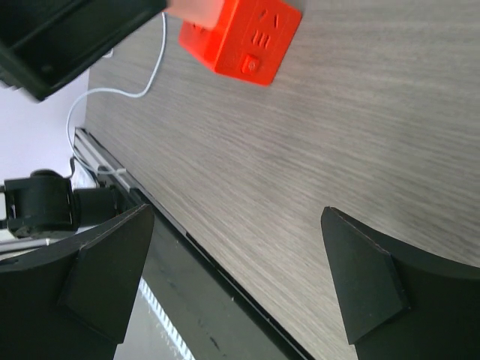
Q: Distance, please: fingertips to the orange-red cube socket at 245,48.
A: About 12.3 centimetres straight-line.
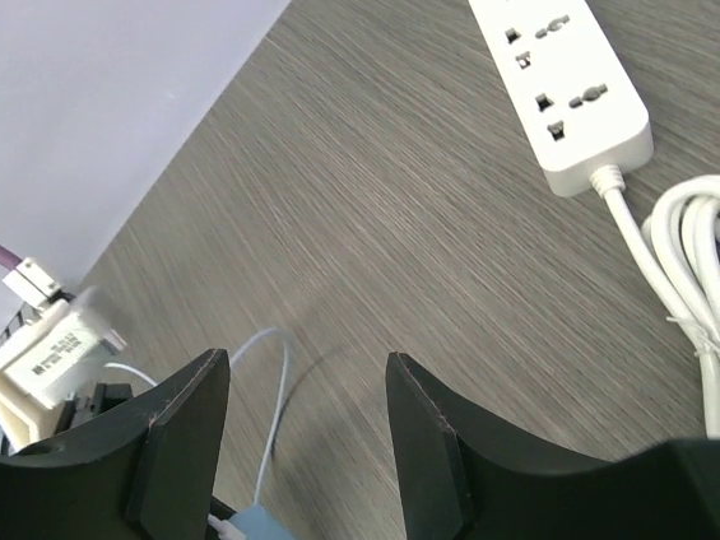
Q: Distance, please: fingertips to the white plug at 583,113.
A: About 19.3 centimetres straight-line.
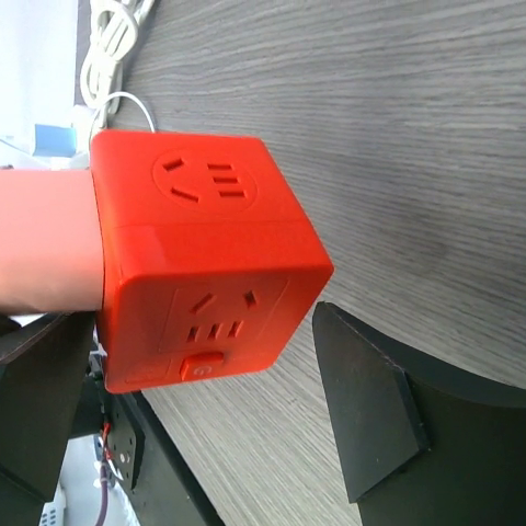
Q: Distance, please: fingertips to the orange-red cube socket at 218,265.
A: About 5.1 centimetres straight-line.
